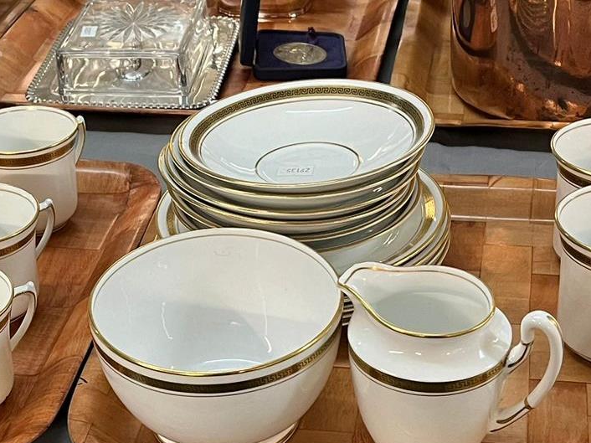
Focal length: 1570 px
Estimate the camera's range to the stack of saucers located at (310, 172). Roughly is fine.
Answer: 726 millimeters.
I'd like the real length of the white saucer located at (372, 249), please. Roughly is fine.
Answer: 133 millimeters.
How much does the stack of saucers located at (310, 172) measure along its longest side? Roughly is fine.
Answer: 128 millimeters.
